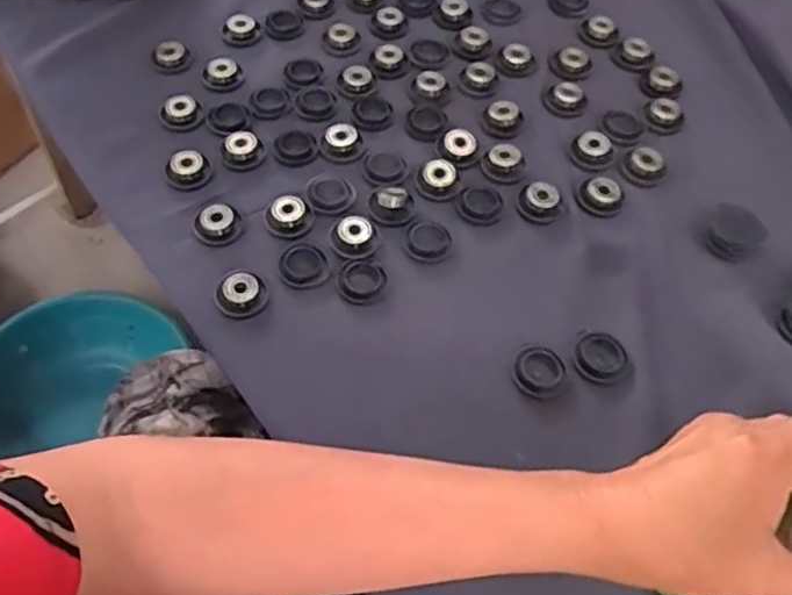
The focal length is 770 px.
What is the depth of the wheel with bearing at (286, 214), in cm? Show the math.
Edge pixels: (265, 217), (312, 217)
Physical size ≈ 3.1 cm
Size in pixels = 312 - 265 = 47 px
Depth = focal length × physical size / size in pixels = 770 × 3.1 / 47 = 50.8 cm
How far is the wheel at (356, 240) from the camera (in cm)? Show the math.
Edge pixels: (330, 237), (378, 237)
Physical size ≈ 3.2 cm
Size in pixels = 378 - 330 = 48 px
Depth = focal length × physical size / size in pixels = 770 × 3.2 / 48 = 51.3 cm
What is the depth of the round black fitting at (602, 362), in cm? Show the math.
Edge pixels: (573, 358), (629, 358)
Physical size ≈ 3.4 cm
Size in pixels = 629 - 573 = 56 px
Depth = focal length × physical size / size in pixels = 770 × 3.4 / 56 = 46.8 cm
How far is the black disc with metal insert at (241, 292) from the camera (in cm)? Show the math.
Edge pixels: (215, 295), (267, 295)
Physical size ≈ 3.3 cm
Size in pixels = 267 - 215 = 52 px
Depth = focal length × physical size / size in pixels = 770 × 3.3 / 52 = 48.9 cm
